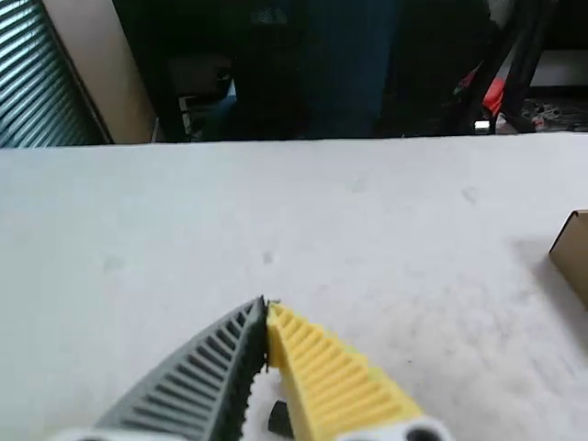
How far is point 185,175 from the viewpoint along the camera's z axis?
493 millimetres

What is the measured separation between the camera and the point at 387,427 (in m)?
0.072

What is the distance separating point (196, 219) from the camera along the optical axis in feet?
1.396

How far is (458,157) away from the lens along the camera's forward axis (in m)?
0.477

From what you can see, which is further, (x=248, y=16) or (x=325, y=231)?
(x=248, y=16)

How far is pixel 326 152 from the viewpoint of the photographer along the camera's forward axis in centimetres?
51.0

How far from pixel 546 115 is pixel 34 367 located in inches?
94.90

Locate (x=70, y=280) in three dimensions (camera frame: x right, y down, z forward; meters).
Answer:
(-0.202, 0.051, 0.374)

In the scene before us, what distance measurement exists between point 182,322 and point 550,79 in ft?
8.467

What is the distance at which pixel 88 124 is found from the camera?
1.212 m

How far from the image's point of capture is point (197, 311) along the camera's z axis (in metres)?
0.330

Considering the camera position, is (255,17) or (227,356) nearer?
(227,356)

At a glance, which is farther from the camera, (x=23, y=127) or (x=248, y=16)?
(x=23, y=127)

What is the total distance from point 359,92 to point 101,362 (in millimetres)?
463

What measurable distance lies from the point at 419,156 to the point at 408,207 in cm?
10.3

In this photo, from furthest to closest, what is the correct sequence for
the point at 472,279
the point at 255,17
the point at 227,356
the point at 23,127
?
the point at 23,127, the point at 255,17, the point at 472,279, the point at 227,356

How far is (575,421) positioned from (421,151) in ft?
1.070

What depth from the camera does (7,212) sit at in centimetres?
46.6

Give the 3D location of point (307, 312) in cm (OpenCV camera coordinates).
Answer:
(0.9, 6.8, 31.5)

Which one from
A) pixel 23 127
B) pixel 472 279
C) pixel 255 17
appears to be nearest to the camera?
pixel 472 279

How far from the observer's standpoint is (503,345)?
0.284 m

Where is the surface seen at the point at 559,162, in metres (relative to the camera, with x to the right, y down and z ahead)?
(0.289, -0.067, 0.456)

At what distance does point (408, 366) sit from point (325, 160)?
28.1 cm
